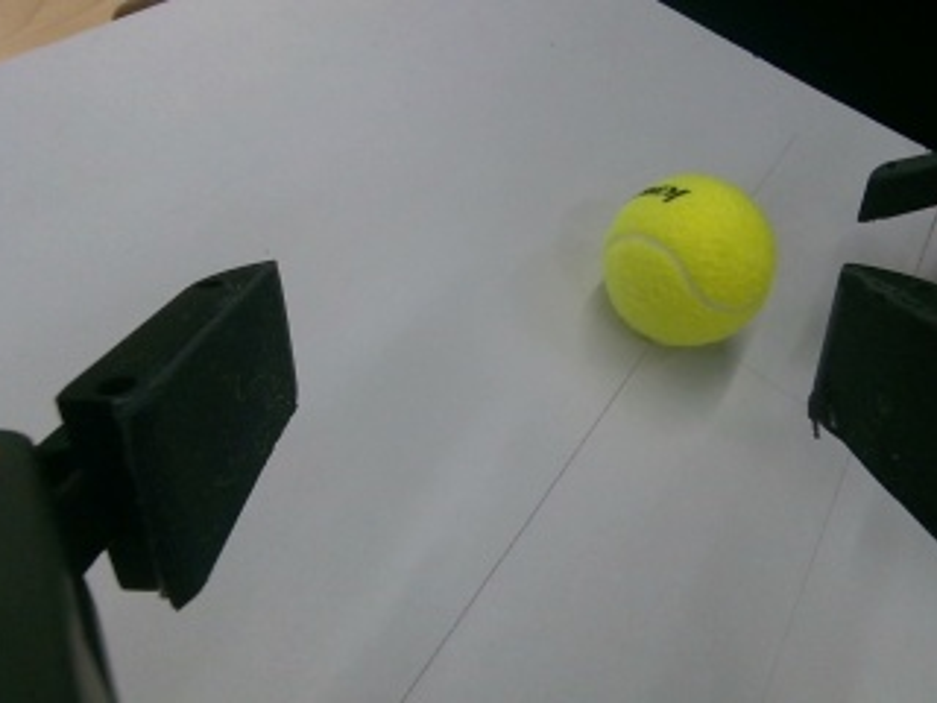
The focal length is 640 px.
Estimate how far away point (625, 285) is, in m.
0.241
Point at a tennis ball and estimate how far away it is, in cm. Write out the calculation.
Location: (689, 241)
Edges: (604, 259), (774, 259)
Apparent size = 774 − 604 = 170 px
Physical size ≈ 6.2 cm
Distance from the camera = focal length × physical size / apparent size = 640 × 6.2 / 170 = 23.3 cm
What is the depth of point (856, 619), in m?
0.222
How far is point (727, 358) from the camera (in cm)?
27.6
